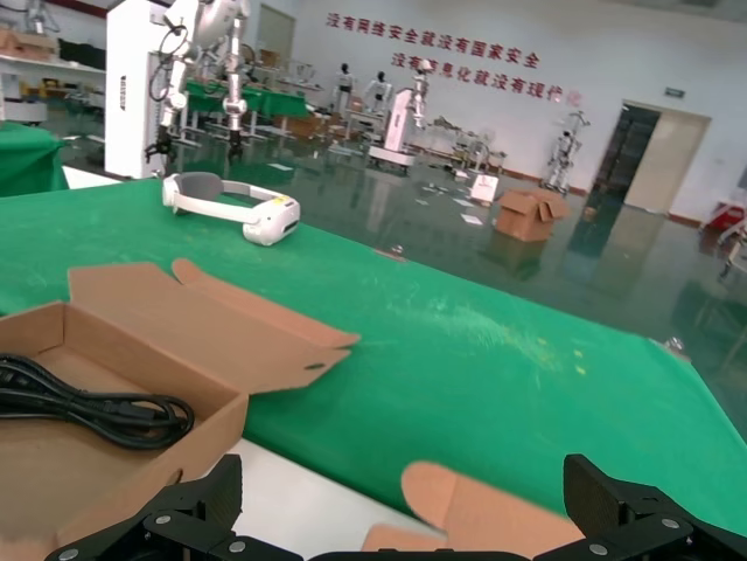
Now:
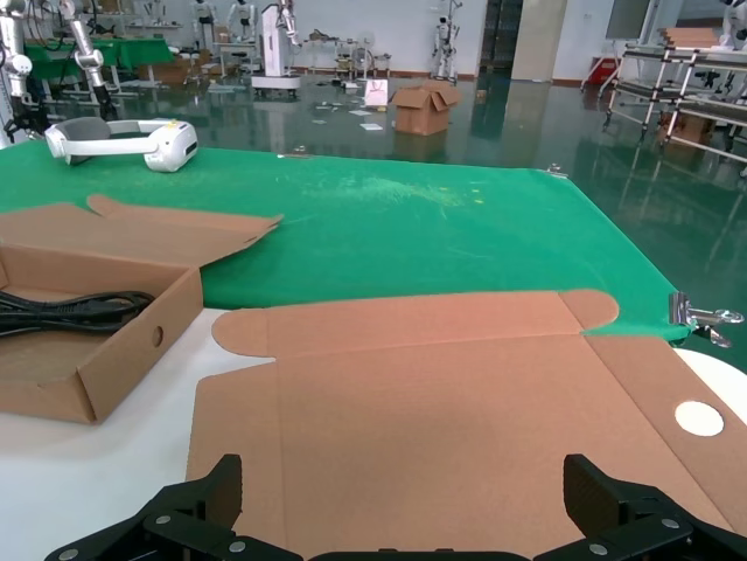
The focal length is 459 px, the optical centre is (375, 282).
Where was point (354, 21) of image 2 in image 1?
[479, 117]
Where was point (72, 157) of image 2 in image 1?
[179, 209]
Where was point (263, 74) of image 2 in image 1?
[382, 145]
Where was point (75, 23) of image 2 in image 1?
[233, 76]
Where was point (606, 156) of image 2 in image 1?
[718, 310]
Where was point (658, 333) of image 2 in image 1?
out of view
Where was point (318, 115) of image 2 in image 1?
[422, 195]
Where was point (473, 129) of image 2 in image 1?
[572, 243]
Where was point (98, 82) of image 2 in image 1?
[235, 127]
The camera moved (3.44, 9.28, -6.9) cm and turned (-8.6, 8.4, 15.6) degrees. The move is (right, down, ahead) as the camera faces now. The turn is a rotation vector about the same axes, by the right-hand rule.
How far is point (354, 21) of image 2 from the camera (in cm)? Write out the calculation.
In image 1: (479, 117)
Lens distortion: small
Without the rotation = (479, 117) rotated by (8.6, -8.4, -15.6) degrees = (356, 24)
Disparity in y = 24 - 21 = 3 px, too small to triangulate
Depth ≈ 575.4 cm
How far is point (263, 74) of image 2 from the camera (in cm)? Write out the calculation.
In image 1: (382, 145)
Lens distortion: small
Without the rotation = (382, 145) rotated by (8.6, -8.4, -15.6) degrees = (264, 77)
Disparity in y = 77 - 74 = 3 px, too small to triangulate
Depth ≈ 525.1 cm
